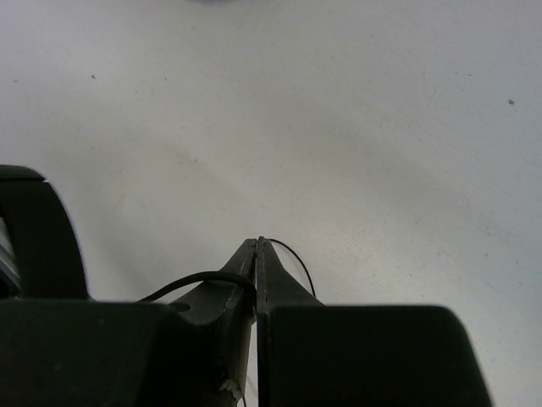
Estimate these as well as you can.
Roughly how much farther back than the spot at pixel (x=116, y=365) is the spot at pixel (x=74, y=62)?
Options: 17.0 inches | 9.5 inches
17.0 inches
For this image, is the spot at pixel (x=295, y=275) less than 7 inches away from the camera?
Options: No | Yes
No
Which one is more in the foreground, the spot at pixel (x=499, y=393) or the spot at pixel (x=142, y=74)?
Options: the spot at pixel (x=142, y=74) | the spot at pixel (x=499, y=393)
the spot at pixel (x=499, y=393)
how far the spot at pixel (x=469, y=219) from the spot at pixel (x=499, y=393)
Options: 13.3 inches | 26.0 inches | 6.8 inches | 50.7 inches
6.8 inches
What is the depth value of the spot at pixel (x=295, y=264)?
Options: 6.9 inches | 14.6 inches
14.6 inches
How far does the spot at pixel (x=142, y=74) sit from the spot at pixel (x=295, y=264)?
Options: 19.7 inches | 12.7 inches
12.7 inches
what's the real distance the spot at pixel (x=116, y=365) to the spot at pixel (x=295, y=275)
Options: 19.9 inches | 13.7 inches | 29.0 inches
13.7 inches
